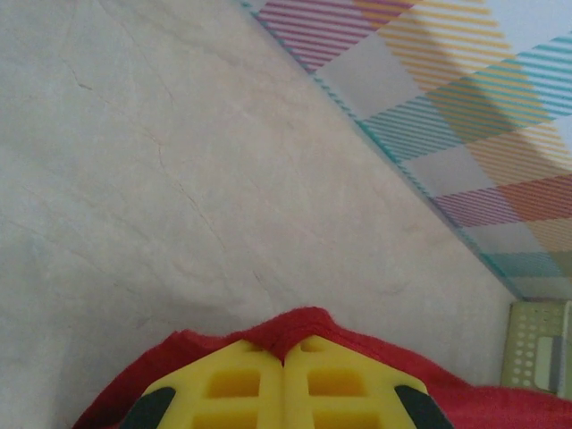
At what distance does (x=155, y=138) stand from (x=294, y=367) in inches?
9.83

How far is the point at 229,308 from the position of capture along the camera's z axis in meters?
0.300

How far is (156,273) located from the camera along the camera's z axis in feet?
0.880

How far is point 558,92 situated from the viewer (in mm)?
317

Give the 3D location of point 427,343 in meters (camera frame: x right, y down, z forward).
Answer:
(0.195, 0.169, 0.462)

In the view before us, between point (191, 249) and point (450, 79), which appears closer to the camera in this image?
point (191, 249)

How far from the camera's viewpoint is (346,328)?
1.242 feet

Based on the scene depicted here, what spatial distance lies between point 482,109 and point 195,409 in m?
0.404

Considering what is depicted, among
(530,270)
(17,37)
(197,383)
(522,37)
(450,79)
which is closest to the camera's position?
(197,383)

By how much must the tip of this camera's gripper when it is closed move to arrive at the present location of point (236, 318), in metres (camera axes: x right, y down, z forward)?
(-0.039, 0.054, 0.211)

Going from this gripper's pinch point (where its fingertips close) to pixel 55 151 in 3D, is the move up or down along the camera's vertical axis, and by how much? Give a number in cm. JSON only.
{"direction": "up", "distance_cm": 7.9}

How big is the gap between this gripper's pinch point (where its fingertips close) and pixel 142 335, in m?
0.202

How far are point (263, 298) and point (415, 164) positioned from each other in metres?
0.290

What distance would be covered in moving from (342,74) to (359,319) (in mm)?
275

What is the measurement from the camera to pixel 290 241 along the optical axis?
34.7cm

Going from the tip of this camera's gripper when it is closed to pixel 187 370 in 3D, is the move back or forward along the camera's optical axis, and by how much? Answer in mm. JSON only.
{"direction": "back", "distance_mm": 24}

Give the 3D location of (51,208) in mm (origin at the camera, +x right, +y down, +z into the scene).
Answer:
(-153, -5, 232)

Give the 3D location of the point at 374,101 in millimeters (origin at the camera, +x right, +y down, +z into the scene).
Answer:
(110, -133, 408)

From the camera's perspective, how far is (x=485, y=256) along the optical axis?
605 millimetres

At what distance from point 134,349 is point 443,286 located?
41.8 centimetres

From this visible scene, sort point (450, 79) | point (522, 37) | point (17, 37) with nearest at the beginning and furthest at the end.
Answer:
point (17, 37), point (522, 37), point (450, 79)

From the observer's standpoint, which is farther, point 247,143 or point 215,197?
point 247,143

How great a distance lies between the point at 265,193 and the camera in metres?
0.335

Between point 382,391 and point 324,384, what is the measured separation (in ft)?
0.047

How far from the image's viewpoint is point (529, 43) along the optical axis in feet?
0.956

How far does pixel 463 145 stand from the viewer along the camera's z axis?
413 mm

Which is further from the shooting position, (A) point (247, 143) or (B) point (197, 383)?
(A) point (247, 143)
